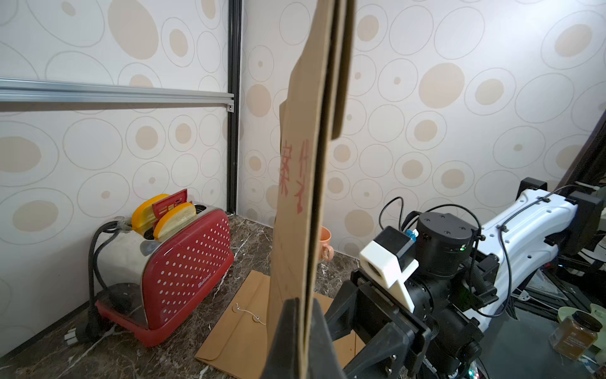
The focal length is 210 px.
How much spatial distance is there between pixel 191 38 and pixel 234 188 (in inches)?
20.00

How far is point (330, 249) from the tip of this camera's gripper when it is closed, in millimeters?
567

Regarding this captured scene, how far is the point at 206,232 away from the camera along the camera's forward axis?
19.31 inches

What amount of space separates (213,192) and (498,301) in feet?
2.822

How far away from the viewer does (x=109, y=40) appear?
438 millimetres

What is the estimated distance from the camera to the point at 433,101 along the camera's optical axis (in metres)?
0.592

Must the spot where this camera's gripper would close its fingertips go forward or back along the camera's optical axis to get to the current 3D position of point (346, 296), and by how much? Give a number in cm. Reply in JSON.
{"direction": "forward", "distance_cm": 15.4}

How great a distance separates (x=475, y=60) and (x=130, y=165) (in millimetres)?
907

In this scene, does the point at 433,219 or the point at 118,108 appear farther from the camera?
the point at 118,108

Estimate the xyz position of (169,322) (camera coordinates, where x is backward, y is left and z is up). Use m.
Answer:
(-0.432, 0.266, -0.254)

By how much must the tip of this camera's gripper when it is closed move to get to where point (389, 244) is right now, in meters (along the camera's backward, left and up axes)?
(-0.111, -0.086, 0.000)

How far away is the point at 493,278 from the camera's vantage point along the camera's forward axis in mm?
325

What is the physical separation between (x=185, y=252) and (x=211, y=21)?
0.646 meters

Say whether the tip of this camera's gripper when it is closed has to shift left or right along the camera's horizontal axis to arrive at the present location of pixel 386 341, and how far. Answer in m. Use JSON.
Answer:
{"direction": "right", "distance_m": 0.084}

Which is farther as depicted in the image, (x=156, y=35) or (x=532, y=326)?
(x=532, y=326)

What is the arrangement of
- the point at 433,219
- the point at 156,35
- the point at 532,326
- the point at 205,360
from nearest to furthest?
the point at 433,219, the point at 205,360, the point at 156,35, the point at 532,326

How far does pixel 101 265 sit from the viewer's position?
0.400m

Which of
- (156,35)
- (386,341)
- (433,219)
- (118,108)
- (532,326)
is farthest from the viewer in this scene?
(532,326)

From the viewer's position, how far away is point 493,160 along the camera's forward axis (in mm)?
583

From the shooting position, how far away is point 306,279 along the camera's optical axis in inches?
2.94

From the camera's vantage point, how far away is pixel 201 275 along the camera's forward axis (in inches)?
19.60

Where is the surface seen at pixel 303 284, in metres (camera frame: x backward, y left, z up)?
(-0.075, -0.001, -0.031)

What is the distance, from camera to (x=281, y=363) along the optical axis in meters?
0.062

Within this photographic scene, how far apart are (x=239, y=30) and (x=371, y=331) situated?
865mm

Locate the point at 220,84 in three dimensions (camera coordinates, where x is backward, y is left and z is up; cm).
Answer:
(-73.9, 28.0, 34.4)

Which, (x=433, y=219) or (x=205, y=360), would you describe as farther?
(x=205, y=360)

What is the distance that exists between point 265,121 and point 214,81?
0.673 feet
